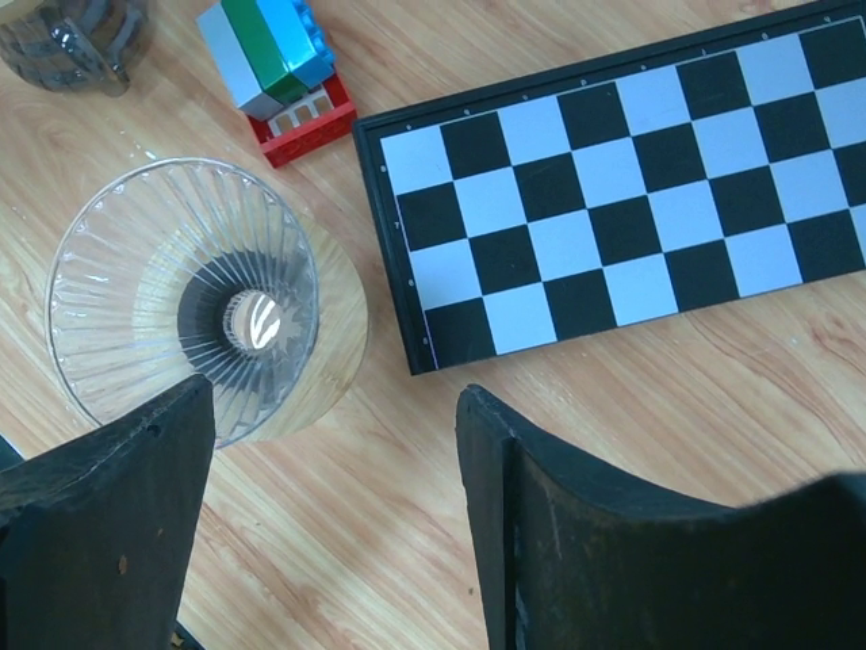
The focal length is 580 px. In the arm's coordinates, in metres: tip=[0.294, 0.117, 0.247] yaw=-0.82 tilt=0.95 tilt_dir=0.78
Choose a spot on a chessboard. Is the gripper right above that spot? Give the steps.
Chessboard: at (655, 178)
Spot straight below the gripper: (353, 382)
Offset right in the picture: about 0.171 m
Offset up in the picture: about 0.115 m
Picture right, in the arm's axes = (cos(yaw), sin(yaw)) = (cos(-0.82), sin(-0.82)) = (0.682, -0.731)
Picture up, in the arm's axes = (-sin(yaw), cos(yaw)) = (0.731, 0.682)
Move = offset right * picture right + offset up * picture up = 0.171 * (0.682, -0.731) + 0.115 * (0.731, 0.682) = (0.201, -0.047) m
Goal = tip + move = (0.294, 0.117) + (0.201, -0.047) = (0.495, 0.070) m
Length of the move = sqrt(0.201^2 + (-0.047)^2) = 0.206 m
Lined up (within 0.02 m)? 0.206 >= 0.02, so no
